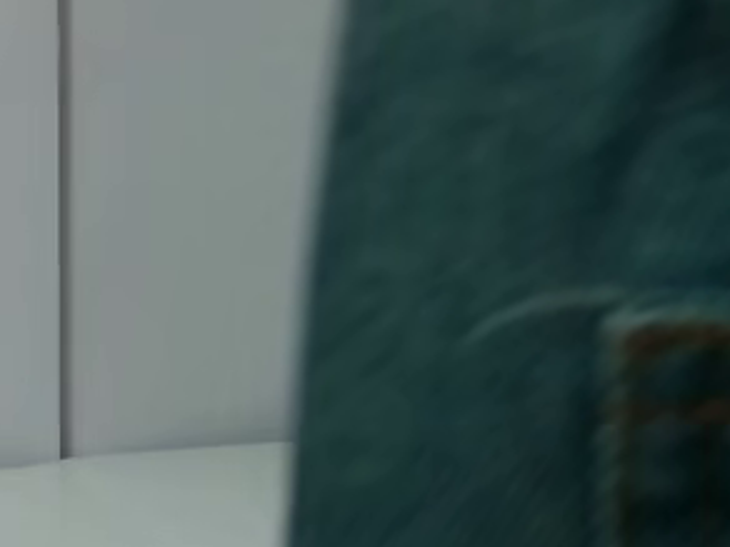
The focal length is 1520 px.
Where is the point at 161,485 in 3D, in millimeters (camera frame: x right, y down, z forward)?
(-128, 134, 946)

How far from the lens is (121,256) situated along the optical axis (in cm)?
105.3

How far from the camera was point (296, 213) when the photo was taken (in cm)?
112.5

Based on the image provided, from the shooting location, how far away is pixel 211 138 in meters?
1.084

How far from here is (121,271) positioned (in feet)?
3.458

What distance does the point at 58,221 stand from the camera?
1.030 meters

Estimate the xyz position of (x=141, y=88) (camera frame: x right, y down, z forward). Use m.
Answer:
(-0.154, -0.128, 1.054)

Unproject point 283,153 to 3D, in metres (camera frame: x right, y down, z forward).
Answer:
(-0.059, -0.087, 1.116)

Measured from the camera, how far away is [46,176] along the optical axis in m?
1.022

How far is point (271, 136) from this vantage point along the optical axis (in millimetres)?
1110

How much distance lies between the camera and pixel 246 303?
1.106 meters

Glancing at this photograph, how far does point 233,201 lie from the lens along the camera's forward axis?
1.097m
